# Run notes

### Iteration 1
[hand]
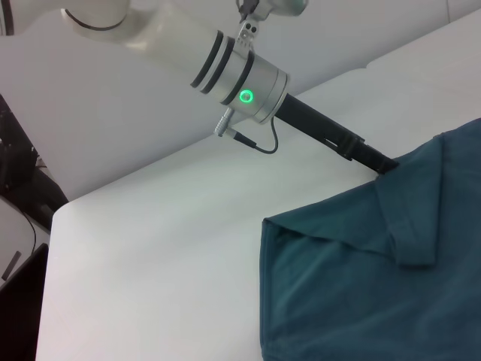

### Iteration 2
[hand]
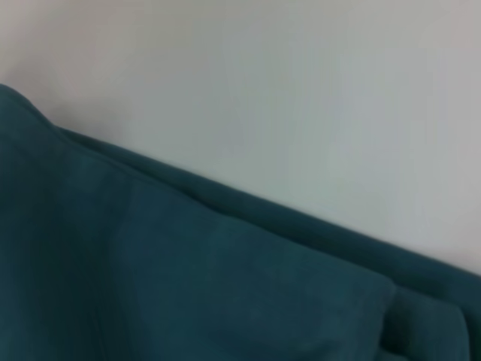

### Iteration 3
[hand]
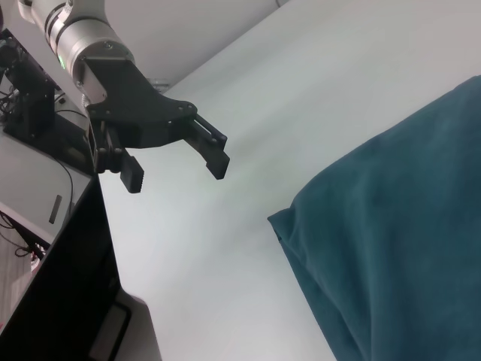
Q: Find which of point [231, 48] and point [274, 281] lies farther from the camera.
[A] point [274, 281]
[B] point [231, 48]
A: B
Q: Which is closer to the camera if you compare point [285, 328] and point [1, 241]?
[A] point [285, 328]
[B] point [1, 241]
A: A
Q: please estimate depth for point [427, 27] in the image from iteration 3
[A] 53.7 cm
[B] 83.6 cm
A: A
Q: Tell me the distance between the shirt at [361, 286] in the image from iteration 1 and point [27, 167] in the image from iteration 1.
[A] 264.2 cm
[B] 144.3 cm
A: B
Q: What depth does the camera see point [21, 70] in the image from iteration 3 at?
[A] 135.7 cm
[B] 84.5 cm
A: A
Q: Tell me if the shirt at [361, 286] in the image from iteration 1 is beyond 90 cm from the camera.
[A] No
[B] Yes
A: A
